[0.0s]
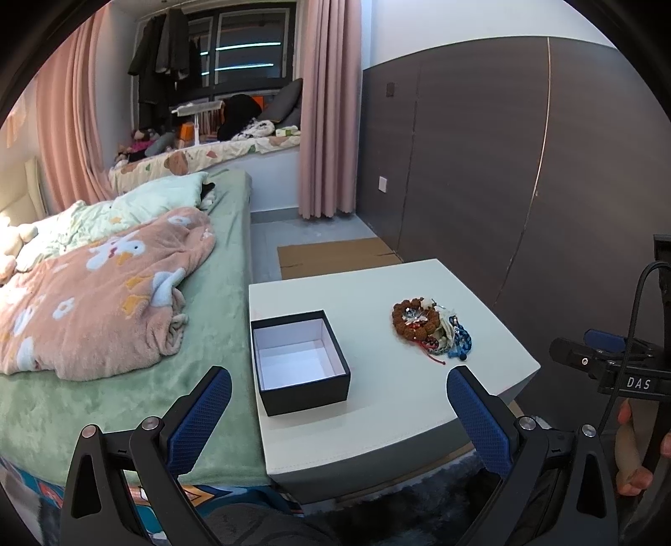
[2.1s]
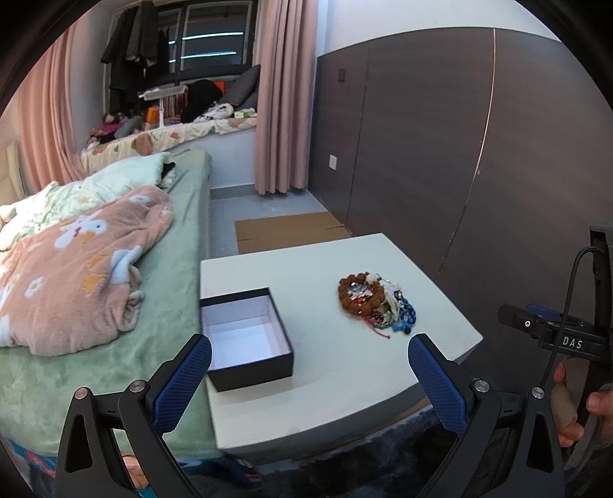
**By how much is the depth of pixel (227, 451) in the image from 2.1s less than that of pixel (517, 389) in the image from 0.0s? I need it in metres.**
0.12 m

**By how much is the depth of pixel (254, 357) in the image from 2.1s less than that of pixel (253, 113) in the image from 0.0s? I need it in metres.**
1.45 m

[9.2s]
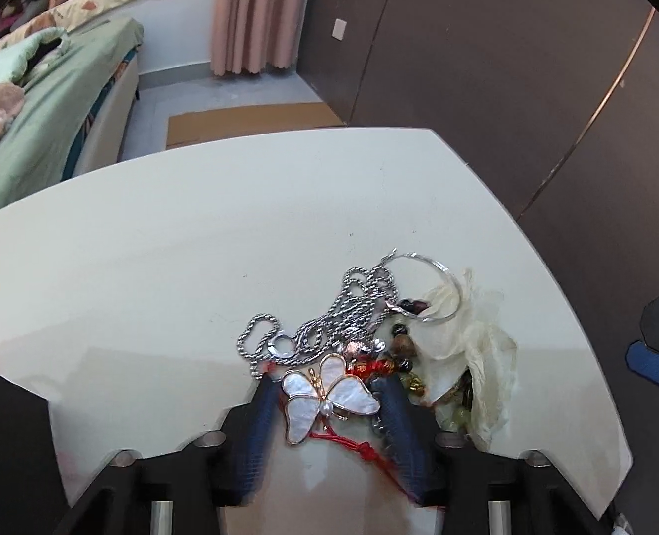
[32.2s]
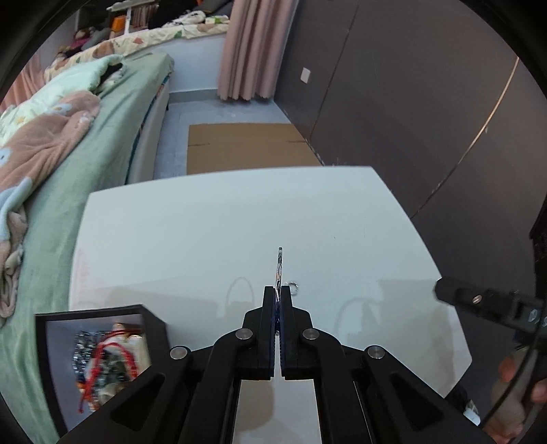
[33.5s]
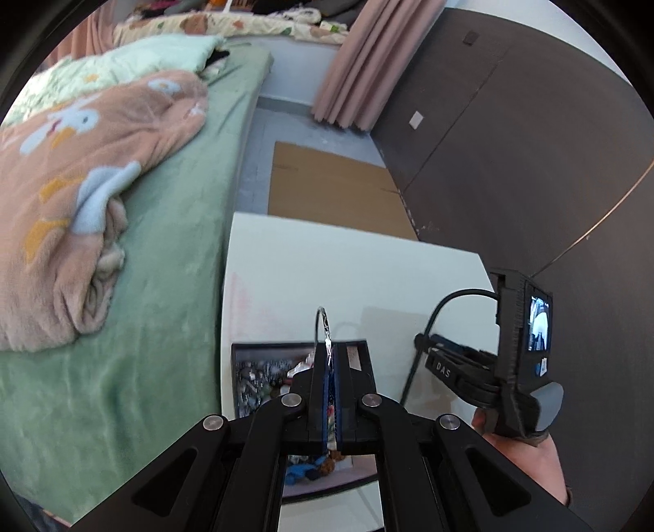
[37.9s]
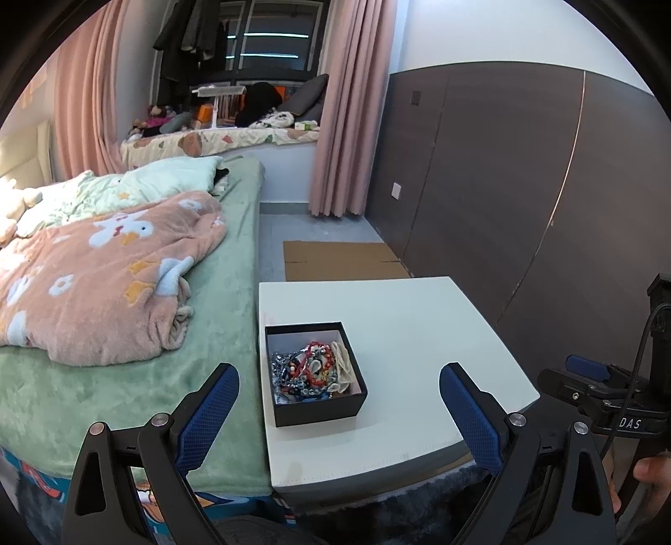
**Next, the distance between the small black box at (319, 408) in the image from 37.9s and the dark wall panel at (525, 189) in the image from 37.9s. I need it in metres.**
~0.88 m

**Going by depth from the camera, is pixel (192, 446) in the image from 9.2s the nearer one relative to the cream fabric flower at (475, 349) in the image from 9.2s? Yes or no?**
Yes

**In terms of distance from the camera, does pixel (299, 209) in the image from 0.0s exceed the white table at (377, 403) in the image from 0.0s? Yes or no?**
Yes

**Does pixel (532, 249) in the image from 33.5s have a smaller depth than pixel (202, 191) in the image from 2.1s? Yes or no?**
Yes

